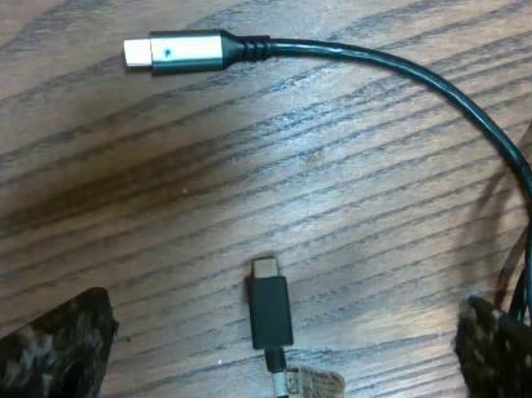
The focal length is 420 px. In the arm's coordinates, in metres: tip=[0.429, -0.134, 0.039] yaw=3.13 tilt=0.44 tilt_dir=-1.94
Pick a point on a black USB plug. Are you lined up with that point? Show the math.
Black USB plug: pixel (271, 324)
Spot straight below the gripper: (266, 264)
Error right in the picture ~ 0.001 m
Error up in the picture ~ -0.017 m
Picture right, in the arm's axes = (cos(yaw), sin(yaw)) = (cos(3.13), sin(3.13)) = (-1.000, 0.012)
Picture up, in the arm's axes = (-sin(yaw), cos(yaw)) = (-0.012, -1.000)
Move = error right * picture right + error up * picture up = 0.001 * (-1.000, 0.012) + (-0.017) * (-0.012, -1.000) = (-0.001, 0.017) m
New position = tip + move = (0.429, -0.134) + (-0.001, 0.017) = (0.428, -0.117) m
Length of the move = sqrt((-0.001)**2 + 0.017**2) = 0.017 m
Lined up (within 0.02 m)? 0.017 < 0.02, so yes
